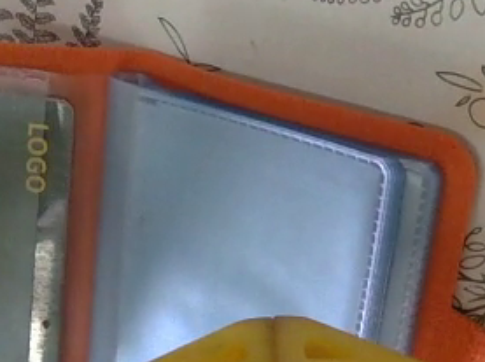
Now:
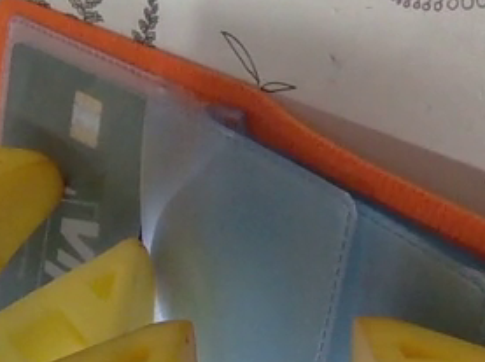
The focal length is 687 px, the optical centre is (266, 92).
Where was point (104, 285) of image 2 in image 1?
moved
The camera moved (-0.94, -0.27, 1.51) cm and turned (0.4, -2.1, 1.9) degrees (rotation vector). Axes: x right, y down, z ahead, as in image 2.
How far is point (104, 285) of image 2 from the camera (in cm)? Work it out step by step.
Match in image 1: it moved, so can't triangulate
Depth by eye ≈ 12.2 cm
